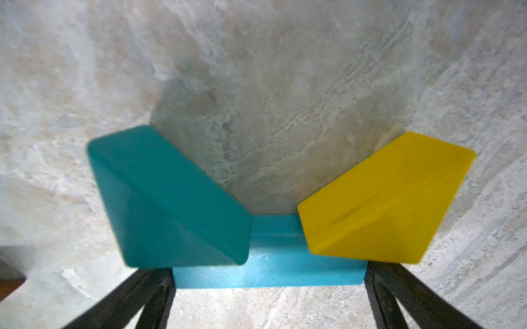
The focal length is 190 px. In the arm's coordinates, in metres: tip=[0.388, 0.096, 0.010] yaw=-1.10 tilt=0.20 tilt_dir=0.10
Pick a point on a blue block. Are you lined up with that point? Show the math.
Blue block: pixel (280, 264)
Going straight down, the gripper lands at: (268, 268)
Offset right in the picture ≈ 0.005 m
Offset up in the picture ≈ 0.011 m
Picture right, in the arm's axes = (cos(yaw), sin(yaw)) = (cos(-1.10), sin(-1.10)) = (0.454, -0.891)
Picture up, in the arm's axes = (-sin(yaw), cos(yaw)) = (0.891, 0.454)
Move = offset right · picture right + offset up · picture up = 0.005 · (0.454, -0.891) + 0.011 · (0.891, 0.454) = (0.012, 0.001) m
Target = tip + move = (0.388, 0.096) + (0.012, 0.001) = (0.400, 0.097) m
Length of the move = √(0.012² + 0.001²) = 0.012 m
Lined up (within 0.02 m)? 0.012 < 0.02, so yes
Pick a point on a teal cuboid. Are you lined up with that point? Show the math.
Teal cuboid: pixel (180, 223)
Going straight down, the gripper lands at: (268, 268)
Offset right in the picture ≈ -0.031 m
Offset up in the picture ≈ 0.040 m
Picture right, in the arm's axes = (cos(yaw), sin(yaw)) = (cos(-1.10), sin(-1.10)) = (0.454, -0.891)
Picture up, in the arm's axes = (-sin(yaw), cos(yaw)) = (0.891, 0.454)
Move = offset right · picture right + offset up · picture up = -0.031 · (0.454, -0.891) + 0.040 · (0.891, 0.454) = (0.022, 0.046) m
Target = tip + move = (0.388, 0.096) + (0.022, 0.046) = (0.410, 0.142) m
Length of the move = √(0.022² + 0.046²) = 0.051 m
Lined up (within 0.02 m)? 0.051 ≥ 0.02, so no
